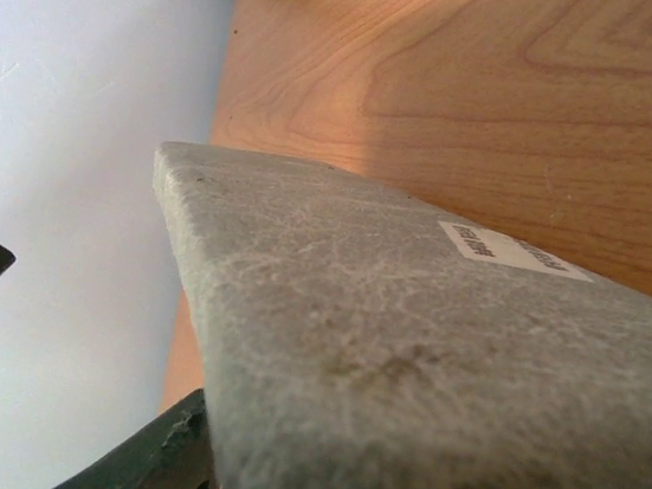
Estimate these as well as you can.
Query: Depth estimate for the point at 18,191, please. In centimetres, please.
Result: ~58.4 centimetres
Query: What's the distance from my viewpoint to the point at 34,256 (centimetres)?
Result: ~60.3 centimetres
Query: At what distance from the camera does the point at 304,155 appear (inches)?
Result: ~10.6 inches
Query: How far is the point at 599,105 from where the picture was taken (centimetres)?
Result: ~10.2 centimetres
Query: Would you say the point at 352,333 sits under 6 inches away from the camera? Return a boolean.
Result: true
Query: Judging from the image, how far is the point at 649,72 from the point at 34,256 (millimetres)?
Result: ~676 millimetres
